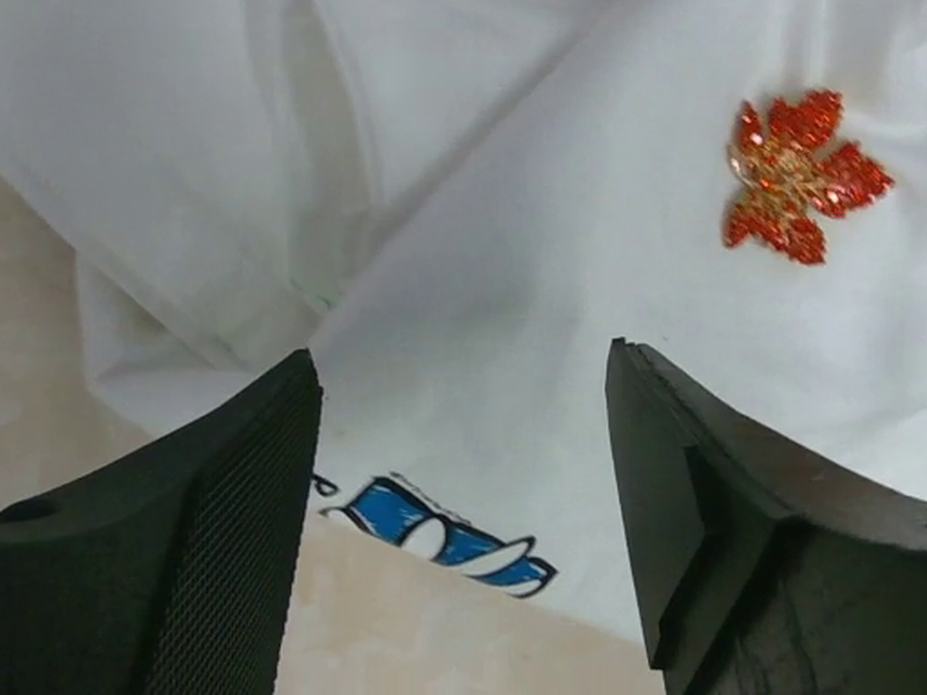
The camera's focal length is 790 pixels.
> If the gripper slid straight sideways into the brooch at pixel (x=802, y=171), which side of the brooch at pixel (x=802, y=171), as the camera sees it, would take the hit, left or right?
Left
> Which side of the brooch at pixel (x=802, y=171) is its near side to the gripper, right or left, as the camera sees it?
Left
